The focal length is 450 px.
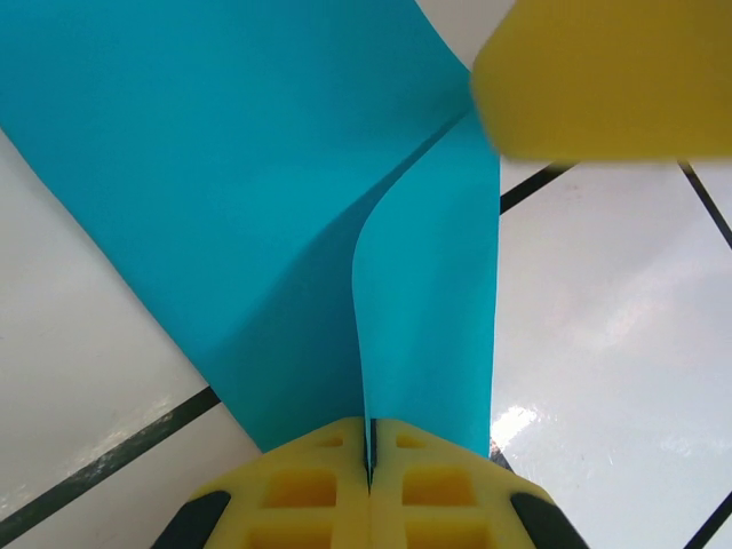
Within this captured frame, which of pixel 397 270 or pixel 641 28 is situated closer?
pixel 641 28

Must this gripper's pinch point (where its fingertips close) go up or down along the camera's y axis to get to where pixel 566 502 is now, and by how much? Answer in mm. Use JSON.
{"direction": "down", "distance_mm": 20}

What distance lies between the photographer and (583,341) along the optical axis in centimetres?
11.6

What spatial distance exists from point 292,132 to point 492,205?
51mm

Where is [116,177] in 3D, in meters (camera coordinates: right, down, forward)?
(-0.050, -0.020, 0.090)

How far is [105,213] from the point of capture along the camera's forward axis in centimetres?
8.9

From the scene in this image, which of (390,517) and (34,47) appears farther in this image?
(34,47)

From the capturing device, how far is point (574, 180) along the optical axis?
0.123 metres

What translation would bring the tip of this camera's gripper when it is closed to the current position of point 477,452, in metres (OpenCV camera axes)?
(0.024, 0.006, 0.009)

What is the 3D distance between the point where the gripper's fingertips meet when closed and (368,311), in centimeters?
2.7

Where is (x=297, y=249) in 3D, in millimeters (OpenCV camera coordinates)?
(-14, -6, 98)

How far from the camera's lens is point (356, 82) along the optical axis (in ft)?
0.352

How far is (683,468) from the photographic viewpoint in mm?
118

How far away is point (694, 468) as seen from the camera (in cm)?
11.9

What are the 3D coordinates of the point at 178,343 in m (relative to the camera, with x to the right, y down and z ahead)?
(-0.037, 0.013, 0.090)

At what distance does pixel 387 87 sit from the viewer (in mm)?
109

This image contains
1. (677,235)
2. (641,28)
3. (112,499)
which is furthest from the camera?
(677,235)

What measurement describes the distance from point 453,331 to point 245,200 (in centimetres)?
5.5

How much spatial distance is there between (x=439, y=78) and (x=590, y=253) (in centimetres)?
6.1

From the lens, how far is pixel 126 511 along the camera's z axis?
0.084 meters

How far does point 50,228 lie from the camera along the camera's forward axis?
88mm

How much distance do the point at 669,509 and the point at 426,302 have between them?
8.5cm

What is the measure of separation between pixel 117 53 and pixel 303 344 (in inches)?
2.85

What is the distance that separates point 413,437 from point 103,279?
67 millimetres

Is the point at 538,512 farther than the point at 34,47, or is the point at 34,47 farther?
the point at 34,47

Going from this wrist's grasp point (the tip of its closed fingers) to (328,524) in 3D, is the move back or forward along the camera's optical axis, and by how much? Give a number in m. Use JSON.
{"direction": "back", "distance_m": 0.037}

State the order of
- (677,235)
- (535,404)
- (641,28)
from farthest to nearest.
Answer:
(677,235), (535,404), (641,28)
